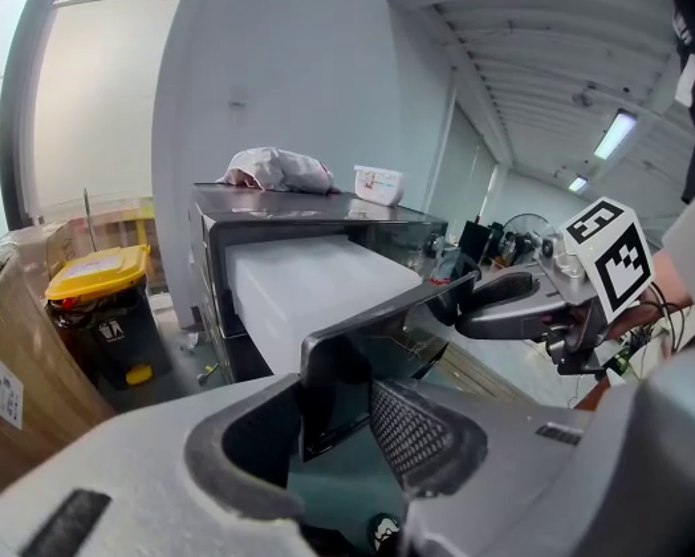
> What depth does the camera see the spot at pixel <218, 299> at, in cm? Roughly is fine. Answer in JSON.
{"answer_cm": 19}
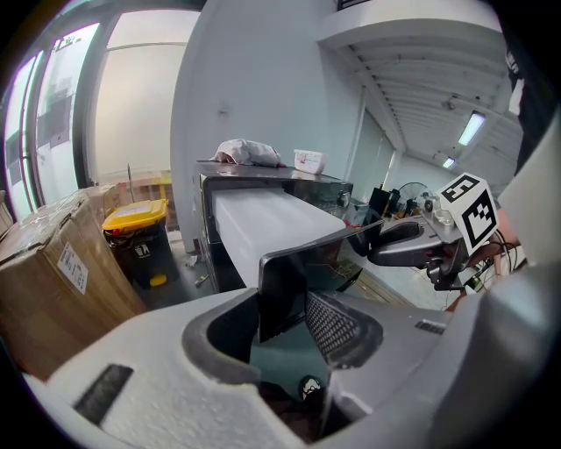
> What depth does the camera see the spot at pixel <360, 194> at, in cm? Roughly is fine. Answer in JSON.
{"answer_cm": 292}
